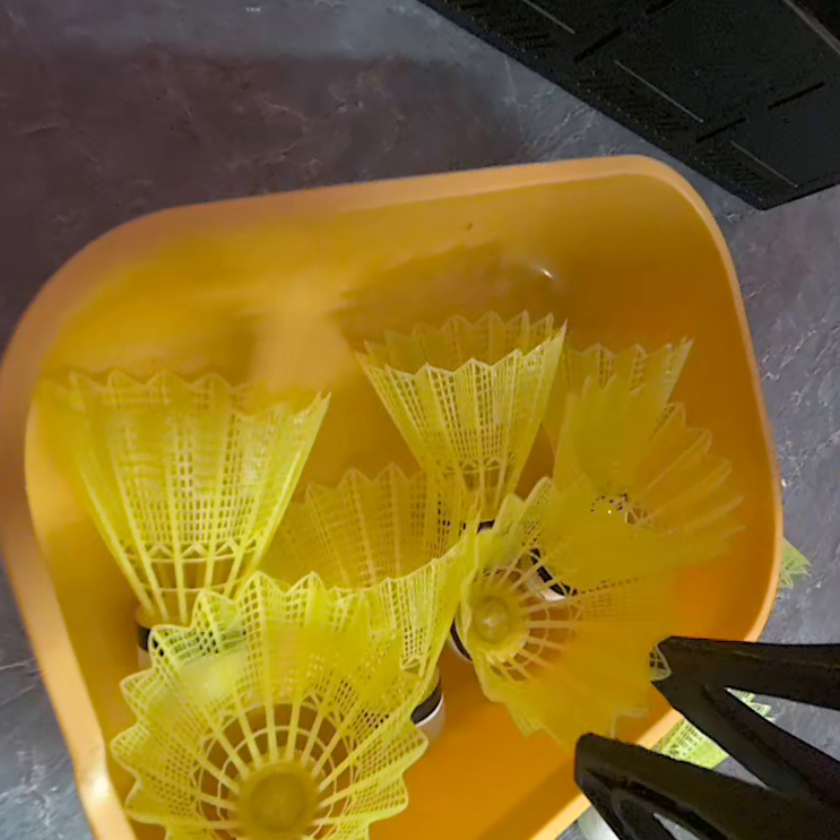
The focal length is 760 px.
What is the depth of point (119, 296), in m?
0.15
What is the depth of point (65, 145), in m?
0.20
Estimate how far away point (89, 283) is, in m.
0.14
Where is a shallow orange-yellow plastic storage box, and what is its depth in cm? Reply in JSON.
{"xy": [170, 267], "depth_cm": 15.9}
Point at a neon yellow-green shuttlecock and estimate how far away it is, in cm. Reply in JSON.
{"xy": [184, 456], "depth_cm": 16.2}
